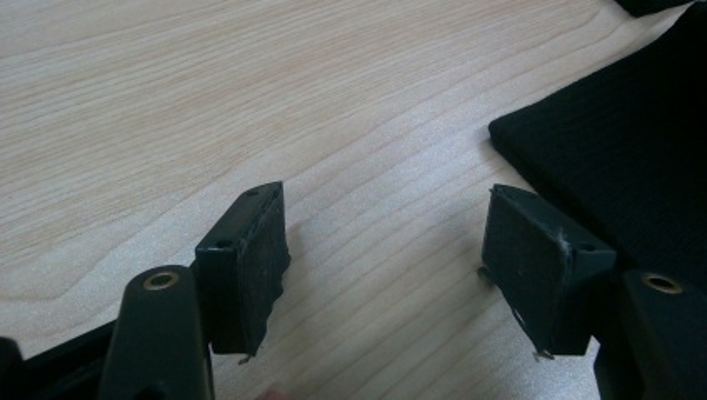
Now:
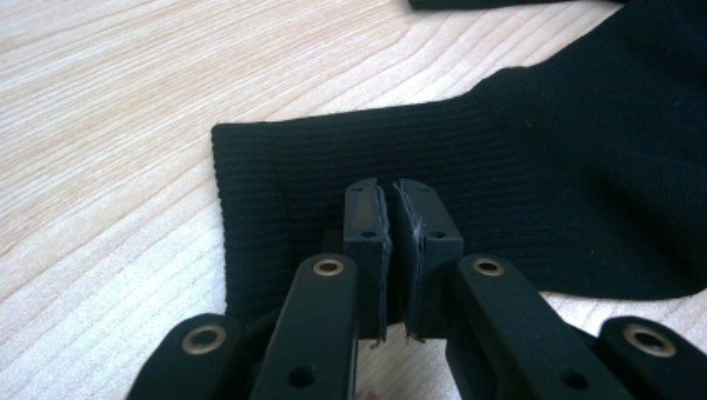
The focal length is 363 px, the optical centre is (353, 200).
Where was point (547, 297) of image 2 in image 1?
out of view
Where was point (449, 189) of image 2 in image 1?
[653, 178]
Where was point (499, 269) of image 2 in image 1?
on the gripper
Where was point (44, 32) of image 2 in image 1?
out of view
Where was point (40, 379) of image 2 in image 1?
hidden
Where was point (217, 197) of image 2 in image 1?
moved
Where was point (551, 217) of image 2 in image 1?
out of view
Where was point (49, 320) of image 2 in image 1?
hidden
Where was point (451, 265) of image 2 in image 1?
on the gripper
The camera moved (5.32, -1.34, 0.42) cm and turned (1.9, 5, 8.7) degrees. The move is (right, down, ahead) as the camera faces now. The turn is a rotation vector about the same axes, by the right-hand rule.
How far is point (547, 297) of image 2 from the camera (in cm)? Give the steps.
Same point in image 1: out of view, so can't triangulate
Depth by eye ≈ 9.3 cm
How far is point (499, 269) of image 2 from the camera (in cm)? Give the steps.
Same point in image 1: it moves with the camera, so can't triangulate
Depth by eye ≈ 6.9 cm
